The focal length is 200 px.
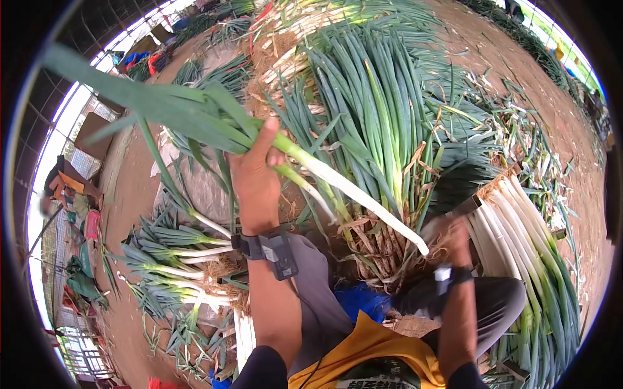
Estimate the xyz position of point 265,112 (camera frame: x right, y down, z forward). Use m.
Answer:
(-0.222, -0.376, 0.838)

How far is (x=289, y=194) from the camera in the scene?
2.990ft

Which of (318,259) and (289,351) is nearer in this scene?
(289,351)

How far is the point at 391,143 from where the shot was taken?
1.904ft

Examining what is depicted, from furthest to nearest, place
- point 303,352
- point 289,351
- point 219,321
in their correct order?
point 219,321
point 303,352
point 289,351

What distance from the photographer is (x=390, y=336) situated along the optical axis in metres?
0.366

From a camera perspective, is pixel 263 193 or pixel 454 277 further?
pixel 454 277

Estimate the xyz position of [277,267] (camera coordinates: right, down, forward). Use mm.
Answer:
(-46, 88, 233)

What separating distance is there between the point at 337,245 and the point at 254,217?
0.604 m

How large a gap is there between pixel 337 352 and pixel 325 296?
0.455ft

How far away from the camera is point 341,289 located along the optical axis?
2.300 ft

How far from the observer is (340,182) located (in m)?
0.291

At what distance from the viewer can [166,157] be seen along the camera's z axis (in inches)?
49.14

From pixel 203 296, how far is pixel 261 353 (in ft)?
2.241

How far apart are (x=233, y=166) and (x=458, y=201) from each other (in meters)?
0.822

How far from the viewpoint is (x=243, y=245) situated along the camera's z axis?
0.263 metres

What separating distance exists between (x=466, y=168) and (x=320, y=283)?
0.695 m

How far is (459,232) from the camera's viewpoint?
376 millimetres

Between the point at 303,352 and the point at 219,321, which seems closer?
the point at 303,352

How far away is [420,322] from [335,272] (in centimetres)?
43.8

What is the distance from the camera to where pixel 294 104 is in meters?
0.732

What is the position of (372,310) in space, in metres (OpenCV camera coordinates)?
(0.216, 0.433, 0.642)

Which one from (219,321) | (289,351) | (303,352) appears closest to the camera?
(289,351)
